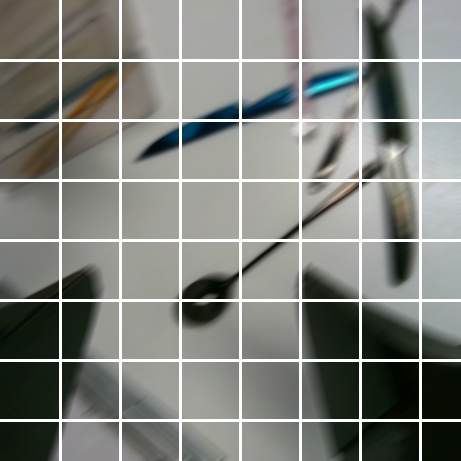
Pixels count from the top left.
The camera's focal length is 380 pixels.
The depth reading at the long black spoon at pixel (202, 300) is 327 millimetres.
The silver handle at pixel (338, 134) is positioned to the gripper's right.
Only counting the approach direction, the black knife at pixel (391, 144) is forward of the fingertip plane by 152 millimetres.
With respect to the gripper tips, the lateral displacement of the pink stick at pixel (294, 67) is 71 millimetres to the right.
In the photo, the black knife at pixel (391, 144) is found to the right of the gripper.
